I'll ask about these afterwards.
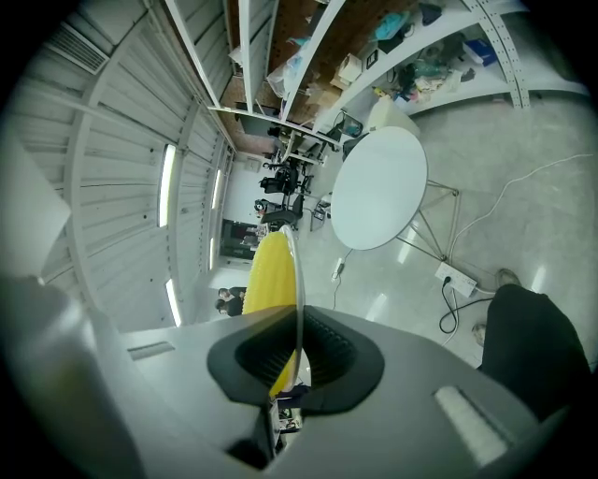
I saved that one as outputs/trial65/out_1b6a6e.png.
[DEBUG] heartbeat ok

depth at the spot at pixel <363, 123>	1.22 meters
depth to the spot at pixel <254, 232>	4.19 meters
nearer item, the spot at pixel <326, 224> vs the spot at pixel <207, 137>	The spot at pixel <326, 224>
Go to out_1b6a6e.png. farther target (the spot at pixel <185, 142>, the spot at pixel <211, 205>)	The spot at pixel <211, 205>
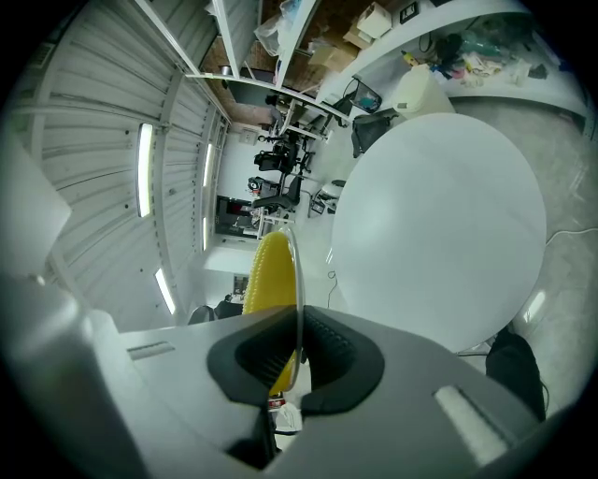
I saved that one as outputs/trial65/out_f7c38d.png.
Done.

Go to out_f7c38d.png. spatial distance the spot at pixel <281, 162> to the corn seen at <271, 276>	2.71 meters
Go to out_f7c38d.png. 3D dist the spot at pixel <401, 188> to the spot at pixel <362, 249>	0.17 meters
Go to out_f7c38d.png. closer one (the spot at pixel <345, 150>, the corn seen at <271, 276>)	The corn seen at <271, 276>
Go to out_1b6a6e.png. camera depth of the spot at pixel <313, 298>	2.02 meters
